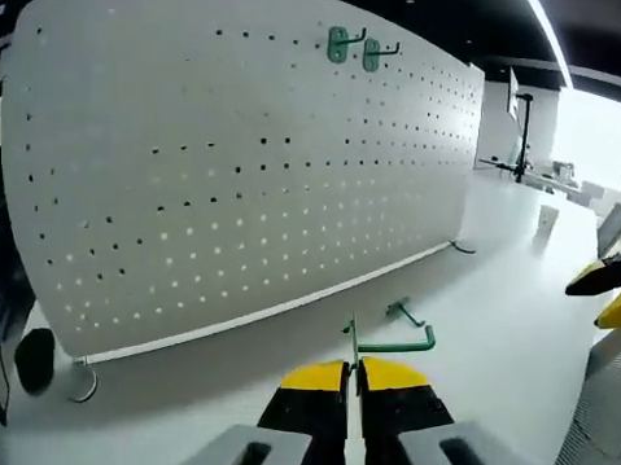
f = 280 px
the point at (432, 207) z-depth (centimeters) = 45.0
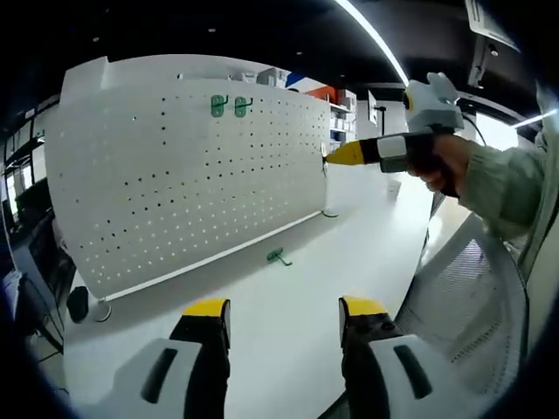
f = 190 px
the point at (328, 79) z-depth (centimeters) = 361.3
